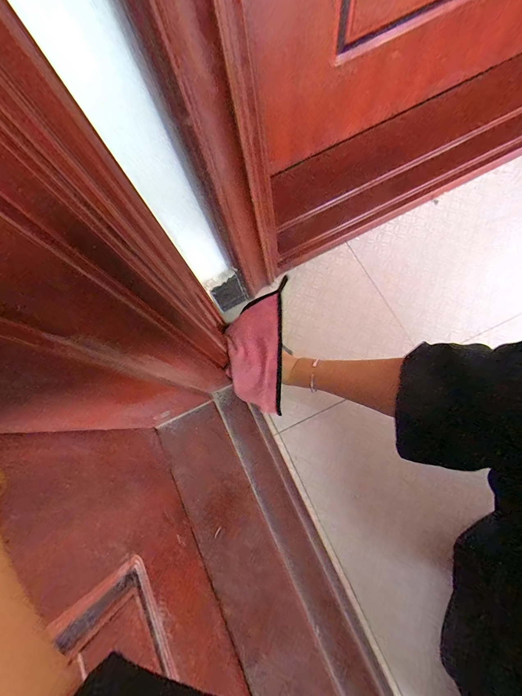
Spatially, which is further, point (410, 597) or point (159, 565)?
point (410, 597)

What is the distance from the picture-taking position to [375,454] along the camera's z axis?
1.921 ft

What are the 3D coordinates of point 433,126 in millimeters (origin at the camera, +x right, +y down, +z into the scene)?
(427, -549, 759)

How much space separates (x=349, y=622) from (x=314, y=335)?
0.519 meters

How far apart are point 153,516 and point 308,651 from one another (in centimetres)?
33.7

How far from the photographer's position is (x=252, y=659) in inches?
18.98

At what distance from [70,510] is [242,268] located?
0.443m

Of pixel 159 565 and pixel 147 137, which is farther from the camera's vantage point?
pixel 159 565

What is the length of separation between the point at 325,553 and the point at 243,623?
17.3 centimetres

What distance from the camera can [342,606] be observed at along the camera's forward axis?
1.739 ft

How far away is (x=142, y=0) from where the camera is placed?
0.204 metres

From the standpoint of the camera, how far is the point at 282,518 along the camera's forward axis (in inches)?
21.77

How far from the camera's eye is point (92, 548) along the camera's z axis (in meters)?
0.327

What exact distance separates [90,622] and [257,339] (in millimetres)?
366

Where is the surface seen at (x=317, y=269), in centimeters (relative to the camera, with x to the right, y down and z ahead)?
(12.9, -17.7, 69.5)

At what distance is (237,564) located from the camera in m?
0.528

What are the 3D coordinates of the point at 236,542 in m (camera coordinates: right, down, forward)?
(-0.044, 0.341, 0.538)

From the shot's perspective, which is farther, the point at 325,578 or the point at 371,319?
the point at 371,319

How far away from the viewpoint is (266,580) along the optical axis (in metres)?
0.523

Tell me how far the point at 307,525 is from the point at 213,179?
0.575m

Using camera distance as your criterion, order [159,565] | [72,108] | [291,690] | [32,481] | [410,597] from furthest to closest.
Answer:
[410,597]
[291,690]
[159,565]
[32,481]
[72,108]

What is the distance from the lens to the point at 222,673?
454 mm

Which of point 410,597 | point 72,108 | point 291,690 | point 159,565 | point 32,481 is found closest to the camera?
point 72,108
